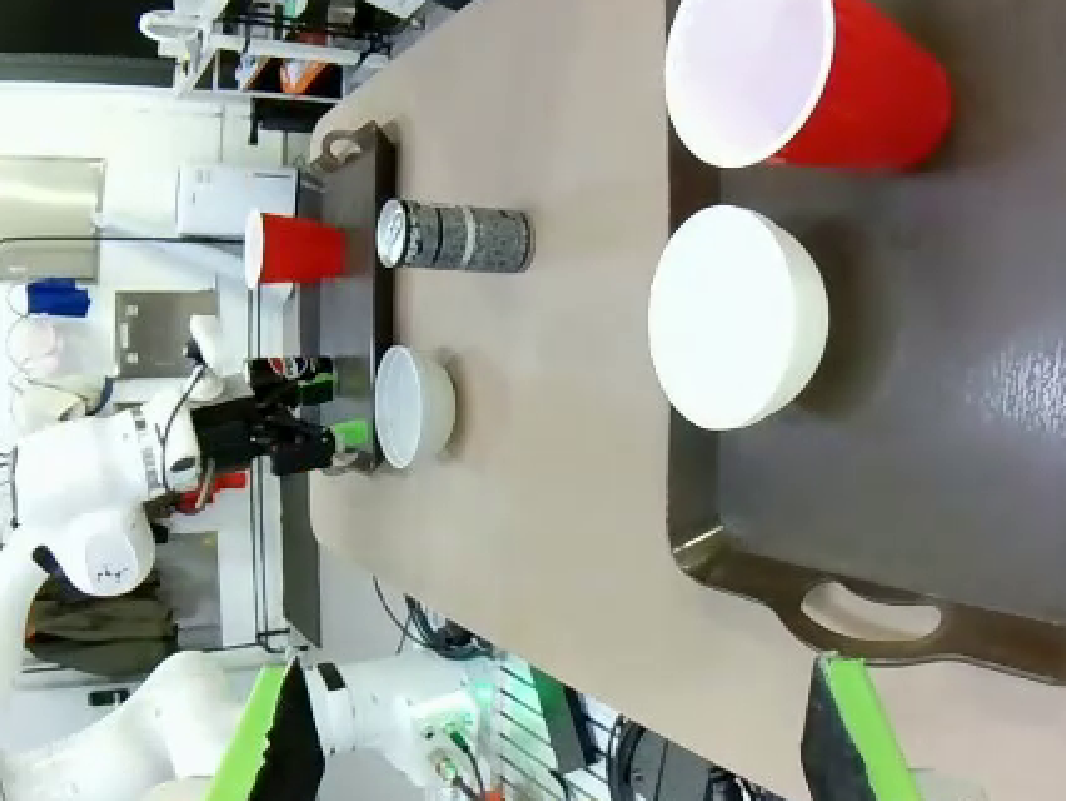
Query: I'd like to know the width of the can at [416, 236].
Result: About 5.0cm.
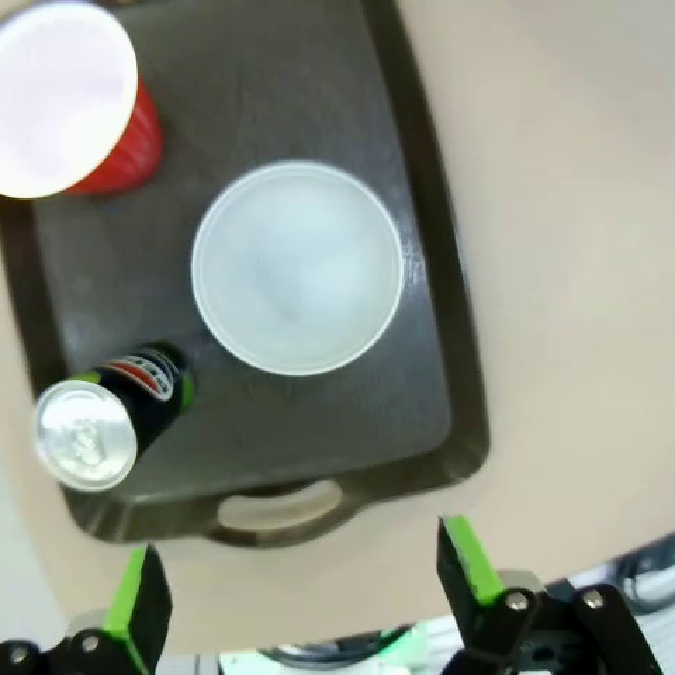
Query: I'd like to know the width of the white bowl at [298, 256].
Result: About 11.1cm.
